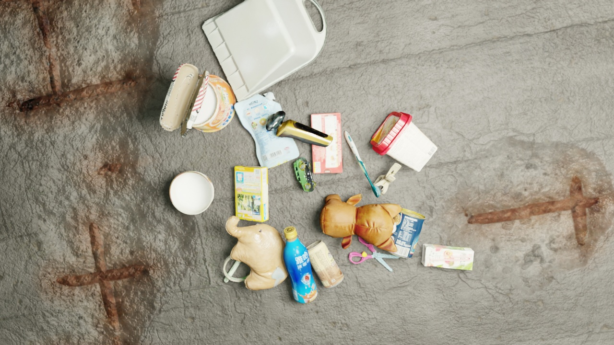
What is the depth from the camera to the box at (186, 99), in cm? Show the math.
Edges: (194, 65), (171, 131)
True size across the line of sight ≈ 16.0 cm
Size in the image = √((194 - 171)² + (131 - 65)²) = 70 px
Focal length ≈ 440 px
Depth = focal length × true size / size in the image = 440 × 16.0 / 70 = 100.6 cm
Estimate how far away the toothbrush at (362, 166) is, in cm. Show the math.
Edges: (343, 131), (379, 196)
True size across the line of sight ≈ 18.4 cm
Size in the image = √((379 - 343)² + (196 - 131)²) = 74 px
Depth = focal length × true size / size in the image = 440 × 18.4 / 74 = 109.4 cm
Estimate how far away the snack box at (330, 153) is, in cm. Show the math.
Edges: (325, 113), (328, 173)
True size across the line of sight ≈ 15.3 cm
Size in the image = √((328 - 325)² + (173 - 113)²) = 60 px
Depth = focal length × true size / size in the image = 440 × 15.3 / 60 = 112.2 cm
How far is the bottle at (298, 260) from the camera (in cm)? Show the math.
Edges: (288, 226), (307, 302)
True size across the line of sight ≈ 19.8 cm
Size in the image = √((307 - 288)² + (302 - 226)²) = 78 px
Depth = focal length × true size / size in the image = 440 × 19.8 / 78 = 111.7 cm
